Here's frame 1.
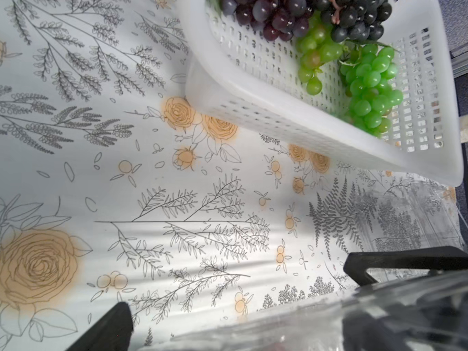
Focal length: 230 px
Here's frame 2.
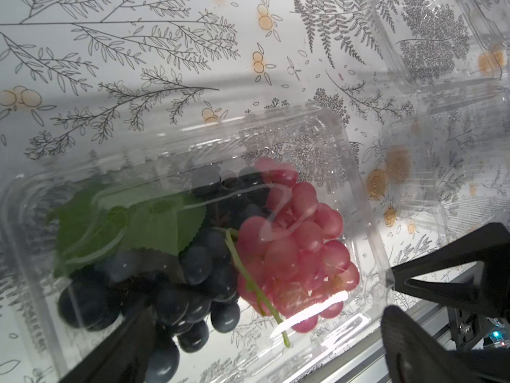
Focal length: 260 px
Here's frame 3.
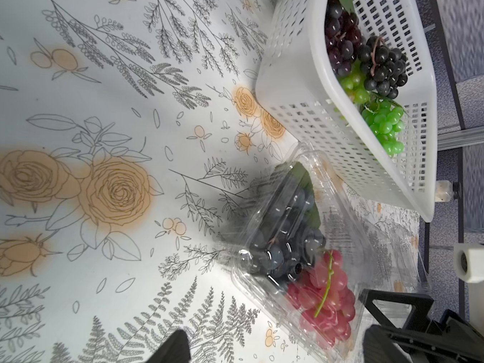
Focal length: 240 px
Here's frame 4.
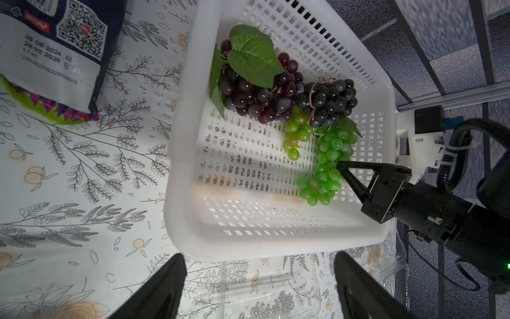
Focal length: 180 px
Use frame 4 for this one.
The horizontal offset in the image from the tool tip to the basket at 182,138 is 4.9 centimetres left.
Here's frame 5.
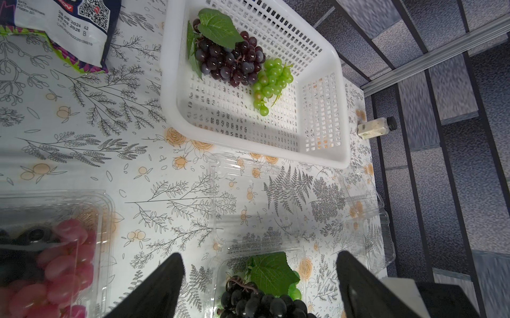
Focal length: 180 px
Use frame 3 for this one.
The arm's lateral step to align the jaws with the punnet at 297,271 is 2.1 centimetres right.
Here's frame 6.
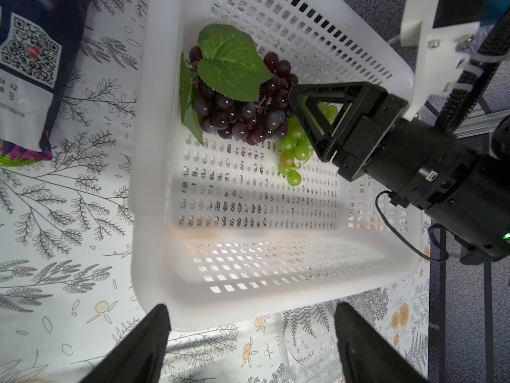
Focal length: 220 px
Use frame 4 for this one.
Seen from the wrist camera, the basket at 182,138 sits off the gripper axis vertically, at 4.6 centimetres up.
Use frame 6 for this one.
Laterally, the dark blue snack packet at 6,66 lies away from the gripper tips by 15.6 centimetres left.
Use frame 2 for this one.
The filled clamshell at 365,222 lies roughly 19.8 centimetres from the fingertips.
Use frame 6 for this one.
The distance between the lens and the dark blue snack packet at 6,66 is 13.8 centimetres.
